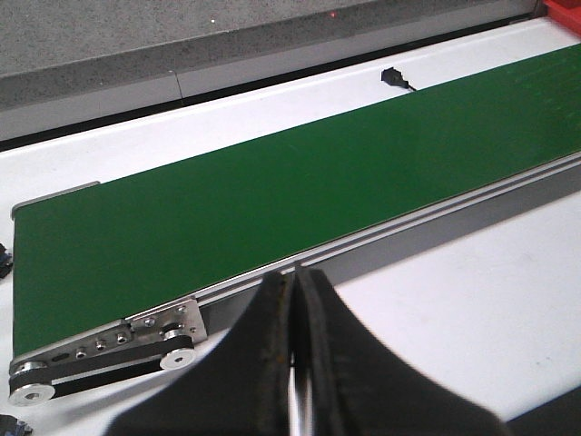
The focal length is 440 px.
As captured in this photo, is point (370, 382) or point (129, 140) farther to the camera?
point (129, 140)

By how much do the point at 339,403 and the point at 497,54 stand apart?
71.7 centimetres

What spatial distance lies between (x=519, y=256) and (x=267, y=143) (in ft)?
0.88

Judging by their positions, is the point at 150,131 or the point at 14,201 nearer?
the point at 14,201

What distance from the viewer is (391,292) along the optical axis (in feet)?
1.34

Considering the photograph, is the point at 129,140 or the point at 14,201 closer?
the point at 14,201

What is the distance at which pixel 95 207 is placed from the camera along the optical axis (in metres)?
0.40

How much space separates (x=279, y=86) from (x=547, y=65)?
1.093ft

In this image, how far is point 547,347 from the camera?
369 mm

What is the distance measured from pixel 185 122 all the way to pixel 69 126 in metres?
0.15

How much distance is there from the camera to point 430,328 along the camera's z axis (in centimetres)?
38.4

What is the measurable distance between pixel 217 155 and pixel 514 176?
0.28m

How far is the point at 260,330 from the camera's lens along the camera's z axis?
8.6 centimetres

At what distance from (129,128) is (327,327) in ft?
1.81

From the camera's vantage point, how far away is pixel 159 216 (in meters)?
0.39

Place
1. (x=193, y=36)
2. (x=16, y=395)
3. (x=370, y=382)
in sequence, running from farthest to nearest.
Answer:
1. (x=193, y=36)
2. (x=16, y=395)
3. (x=370, y=382)

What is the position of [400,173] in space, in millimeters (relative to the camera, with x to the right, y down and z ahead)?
(101, -23, 413)

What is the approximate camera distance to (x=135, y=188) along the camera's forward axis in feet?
1.36

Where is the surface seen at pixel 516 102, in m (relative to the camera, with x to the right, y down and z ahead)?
(0.237, -0.101, 0.474)

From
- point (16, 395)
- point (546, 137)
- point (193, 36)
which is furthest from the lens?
point (193, 36)

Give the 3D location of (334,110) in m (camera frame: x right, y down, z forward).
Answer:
(0.057, -0.116, 0.592)

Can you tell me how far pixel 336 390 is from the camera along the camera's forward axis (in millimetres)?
66

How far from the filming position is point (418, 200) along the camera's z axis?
0.39 metres
